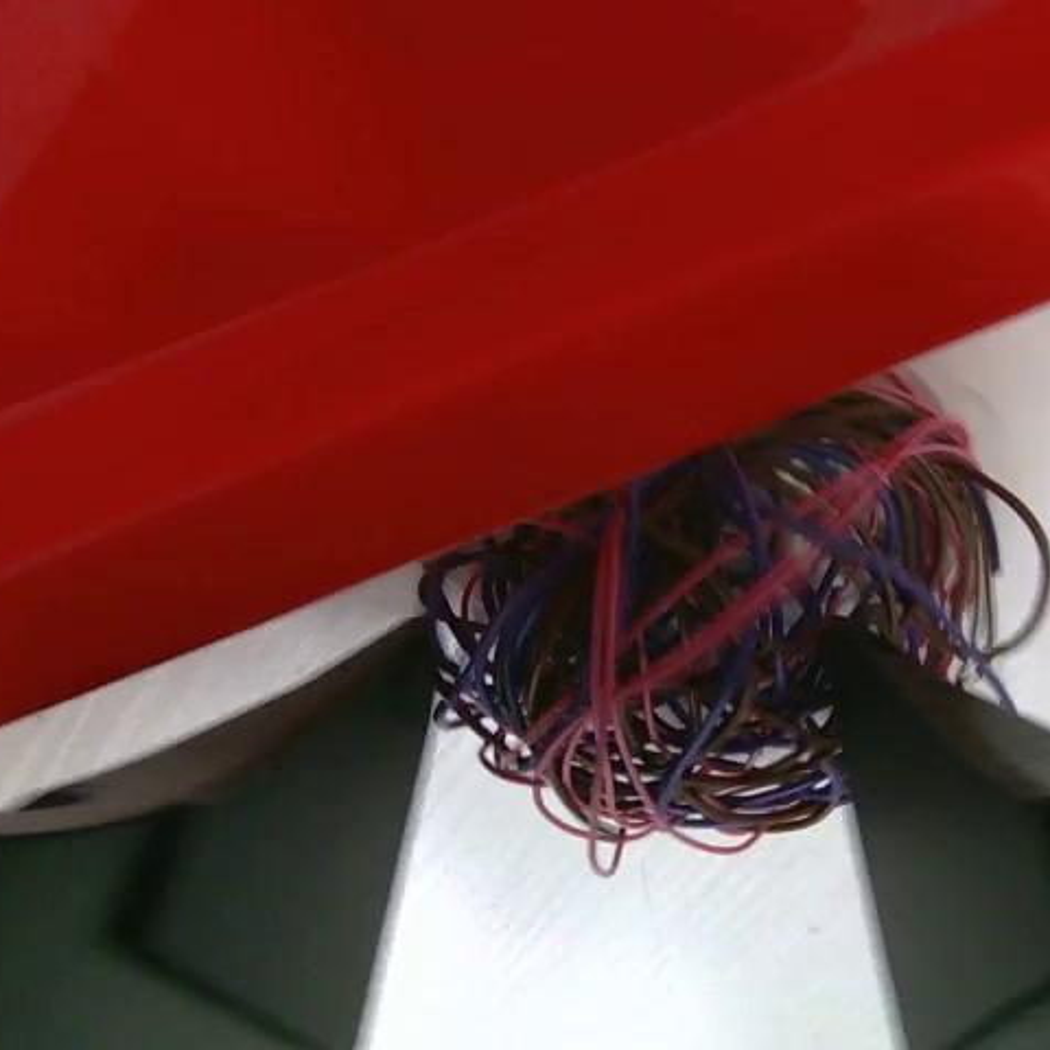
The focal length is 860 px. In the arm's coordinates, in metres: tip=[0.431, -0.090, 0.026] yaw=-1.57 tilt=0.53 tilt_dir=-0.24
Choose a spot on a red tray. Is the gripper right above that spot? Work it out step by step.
Red tray: pixel (197, 217)
Spot straight below the gripper: (627, 637)
Offset right in the image ≈ -0.061 m
Offset up in the image ≈ 0.069 m
Image right, in the arm's axes = (cos(yaw), sin(yaw)) = (cos(-1.57), sin(-1.57)) = (0.001, -1.000)
Image up, in the arm's axes = (-sin(yaw), cos(yaw)) = (1.000, 0.001)
Move = offset right × image right + offset up × image up = -0.061 × (0.001, -1.000) + 0.069 × (1.000, 0.001) = (0.069, 0.061) m
New position = tip + move = (0.431, -0.090) + (0.069, 0.061) = (0.500, -0.029) m
Distance to move = √(0.069² + 0.061²) = 0.092 m
Lined up (within 0.02 m)? 0.092 ≥ 0.02, so no
